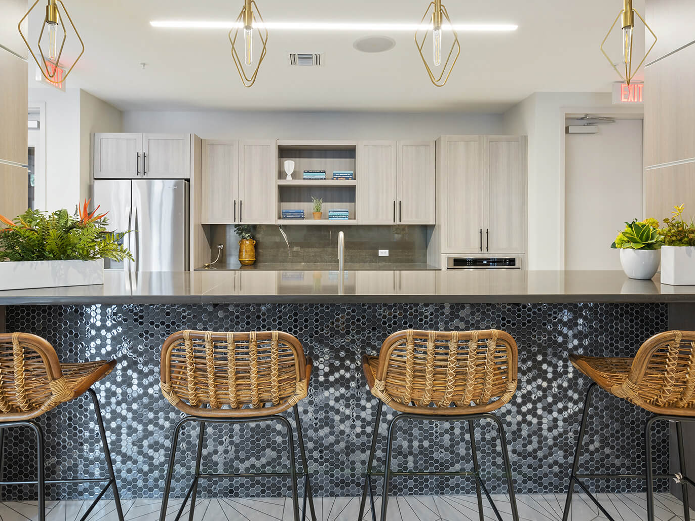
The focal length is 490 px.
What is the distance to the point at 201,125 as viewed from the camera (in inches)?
192

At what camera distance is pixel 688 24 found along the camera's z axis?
2088 millimetres

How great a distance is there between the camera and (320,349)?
80.3 inches

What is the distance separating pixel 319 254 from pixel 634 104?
3174mm

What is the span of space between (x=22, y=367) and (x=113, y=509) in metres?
0.99

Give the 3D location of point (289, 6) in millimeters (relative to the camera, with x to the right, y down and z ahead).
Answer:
(-325, -1416, 2683)

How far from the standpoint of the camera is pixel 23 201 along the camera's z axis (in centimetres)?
219

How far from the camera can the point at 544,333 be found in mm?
2105

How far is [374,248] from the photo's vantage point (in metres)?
5.17

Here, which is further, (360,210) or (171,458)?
(360,210)

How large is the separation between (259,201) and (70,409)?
2.89 metres

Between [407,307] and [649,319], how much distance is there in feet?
3.45

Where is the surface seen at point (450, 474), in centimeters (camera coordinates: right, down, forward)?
(36, 76, 180)

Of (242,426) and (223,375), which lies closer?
(223,375)

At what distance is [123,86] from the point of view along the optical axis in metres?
4.07

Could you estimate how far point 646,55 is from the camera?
205 cm

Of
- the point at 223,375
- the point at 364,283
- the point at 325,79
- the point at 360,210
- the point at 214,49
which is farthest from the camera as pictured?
the point at 360,210

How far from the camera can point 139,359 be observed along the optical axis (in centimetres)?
201

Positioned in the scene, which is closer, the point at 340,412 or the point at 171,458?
the point at 171,458

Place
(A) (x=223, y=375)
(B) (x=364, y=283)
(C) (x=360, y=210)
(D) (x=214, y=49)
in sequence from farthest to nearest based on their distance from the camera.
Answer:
(C) (x=360, y=210)
(D) (x=214, y=49)
(B) (x=364, y=283)
(A) (x=223, y=375)

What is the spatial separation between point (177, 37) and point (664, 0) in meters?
2.66

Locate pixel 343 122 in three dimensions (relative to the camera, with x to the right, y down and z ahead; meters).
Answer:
(-0.05, -1.40, 4.94)

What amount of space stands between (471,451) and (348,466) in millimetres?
523
